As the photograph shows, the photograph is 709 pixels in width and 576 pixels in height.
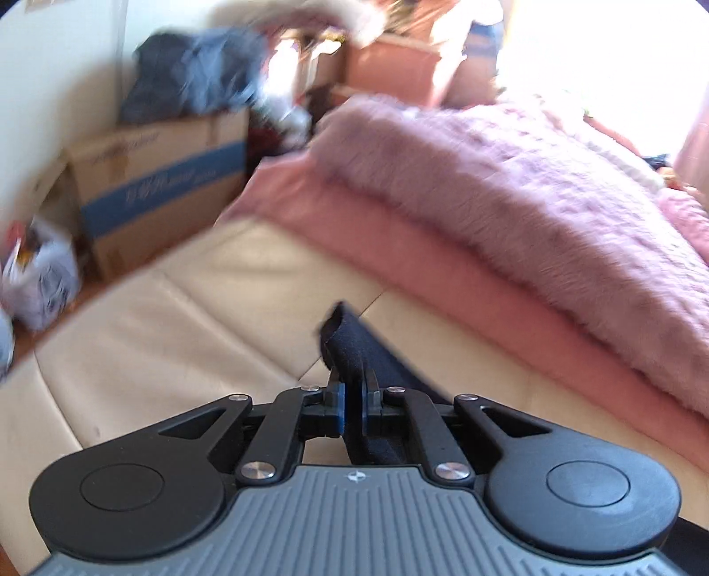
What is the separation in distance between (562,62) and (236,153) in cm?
203.9

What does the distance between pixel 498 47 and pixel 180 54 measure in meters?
1.626

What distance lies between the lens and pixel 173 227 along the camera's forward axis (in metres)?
0.959

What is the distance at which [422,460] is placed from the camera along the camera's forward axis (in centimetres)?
6.5

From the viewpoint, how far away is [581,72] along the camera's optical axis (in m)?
1.368

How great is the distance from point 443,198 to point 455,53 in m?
1.542

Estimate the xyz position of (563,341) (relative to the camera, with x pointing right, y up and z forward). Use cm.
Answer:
(25.1, -5.4, 33.8)

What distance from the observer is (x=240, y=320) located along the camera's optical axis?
0.302 meters

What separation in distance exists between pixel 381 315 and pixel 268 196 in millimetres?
242

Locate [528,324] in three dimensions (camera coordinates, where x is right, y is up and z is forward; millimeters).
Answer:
(204, -32, 348)

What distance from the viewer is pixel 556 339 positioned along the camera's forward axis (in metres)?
0.339

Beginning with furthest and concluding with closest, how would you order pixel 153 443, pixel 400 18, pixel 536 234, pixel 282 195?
pixel 400 18, pixel 282 195, pixel 536 234, pixel 153 443

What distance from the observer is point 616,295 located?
31.2 cm

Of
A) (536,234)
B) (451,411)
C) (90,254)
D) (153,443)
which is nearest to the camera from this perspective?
(153,443)

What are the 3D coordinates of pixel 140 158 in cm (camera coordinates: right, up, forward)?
(-59.2, 38.3, 71.8)

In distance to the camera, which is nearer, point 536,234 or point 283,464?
point 283,464

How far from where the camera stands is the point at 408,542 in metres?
0.042

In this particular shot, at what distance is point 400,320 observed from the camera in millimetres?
344

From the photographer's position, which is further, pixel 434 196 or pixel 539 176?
pixel 539 176

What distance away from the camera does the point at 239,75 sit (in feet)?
2.691

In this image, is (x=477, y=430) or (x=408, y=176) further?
(x=408, y=176)

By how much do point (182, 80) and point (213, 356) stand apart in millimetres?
844

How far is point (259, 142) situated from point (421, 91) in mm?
858
